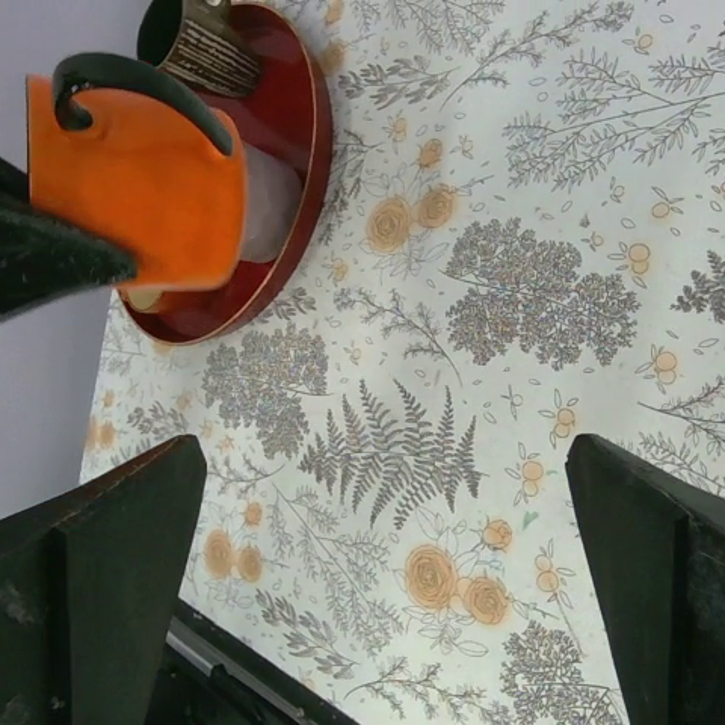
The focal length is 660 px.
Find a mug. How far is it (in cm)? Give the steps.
Pixel: (192, 46)
Opposite edges: (136, 49), (246, 49)
Size in the image = 246 − 136 = 110 px
Actual size ≈ 9.0 cm
Depth = focal length × actual size / size in the image = 660 × 9.0 / 110 = 54.0 cm
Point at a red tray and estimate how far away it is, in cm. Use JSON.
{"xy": [281, 117], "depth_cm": 54.0}
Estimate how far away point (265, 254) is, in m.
0.508
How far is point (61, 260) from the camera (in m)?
0.247
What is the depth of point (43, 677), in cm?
8.3
